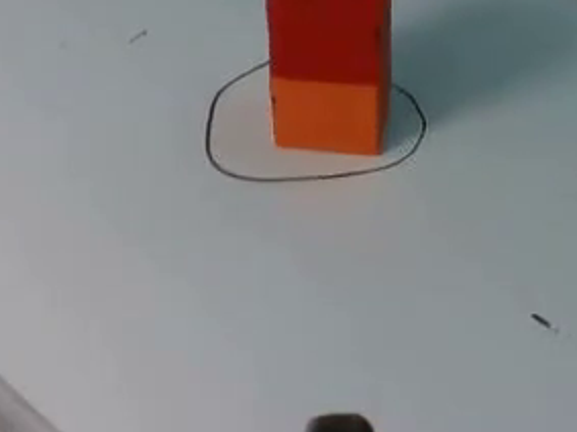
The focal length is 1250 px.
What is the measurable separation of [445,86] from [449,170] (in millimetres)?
60

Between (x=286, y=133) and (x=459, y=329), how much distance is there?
0.131 metres

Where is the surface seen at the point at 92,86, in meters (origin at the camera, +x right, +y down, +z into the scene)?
(-0.100, -0.066, 0.641)

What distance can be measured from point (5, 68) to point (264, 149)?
152mm

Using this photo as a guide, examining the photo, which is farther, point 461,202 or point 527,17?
point 527,17

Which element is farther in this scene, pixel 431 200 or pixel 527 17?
pixel 527 17

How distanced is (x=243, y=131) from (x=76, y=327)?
0.131 meters

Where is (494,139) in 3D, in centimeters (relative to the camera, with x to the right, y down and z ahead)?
(10.0, -3.7, 60.1)

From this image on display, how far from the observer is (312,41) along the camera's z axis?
1.785 feet

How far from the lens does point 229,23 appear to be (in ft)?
2.199

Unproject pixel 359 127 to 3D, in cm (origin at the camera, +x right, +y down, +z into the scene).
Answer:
(3.3, -4.1, 58.0)

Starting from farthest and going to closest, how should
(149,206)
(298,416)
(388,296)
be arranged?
(149,206)
(388,296)
(298,416)

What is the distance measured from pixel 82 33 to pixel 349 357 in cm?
25.6

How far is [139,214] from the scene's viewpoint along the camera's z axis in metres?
0.580

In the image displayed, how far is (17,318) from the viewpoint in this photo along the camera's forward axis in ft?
1.787

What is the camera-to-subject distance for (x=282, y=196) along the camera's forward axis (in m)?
0.581

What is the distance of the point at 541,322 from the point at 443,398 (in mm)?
56

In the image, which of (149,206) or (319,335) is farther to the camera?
(149,206)

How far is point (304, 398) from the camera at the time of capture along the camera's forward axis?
1.666ft

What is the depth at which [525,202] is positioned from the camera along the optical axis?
0.572m

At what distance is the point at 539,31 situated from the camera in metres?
0.654

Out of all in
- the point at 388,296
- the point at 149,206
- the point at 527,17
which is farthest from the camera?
the point at 527,17

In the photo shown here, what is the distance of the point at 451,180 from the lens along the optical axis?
0.583 meters
